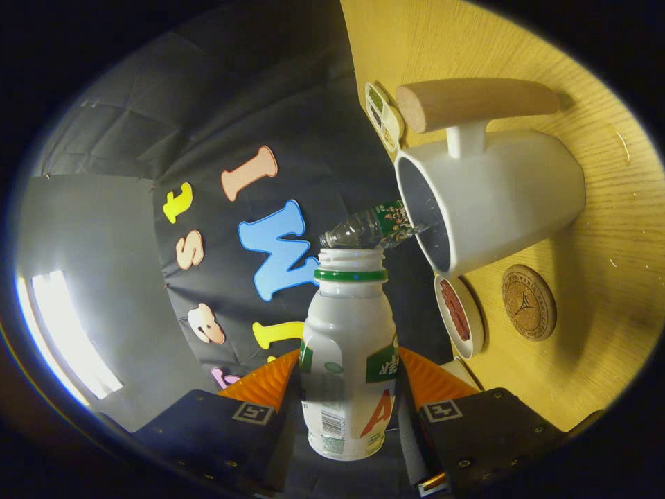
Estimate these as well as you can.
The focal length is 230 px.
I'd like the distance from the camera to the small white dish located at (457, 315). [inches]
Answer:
13.5 inches.
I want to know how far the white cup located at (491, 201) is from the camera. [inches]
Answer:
2.8 inches.
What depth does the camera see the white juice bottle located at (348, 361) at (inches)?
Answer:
3.6 inches.
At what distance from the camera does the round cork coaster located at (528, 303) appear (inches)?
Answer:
5.4 inches.
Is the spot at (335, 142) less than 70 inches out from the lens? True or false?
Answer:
True.
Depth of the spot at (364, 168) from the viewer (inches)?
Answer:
30.2 inches.
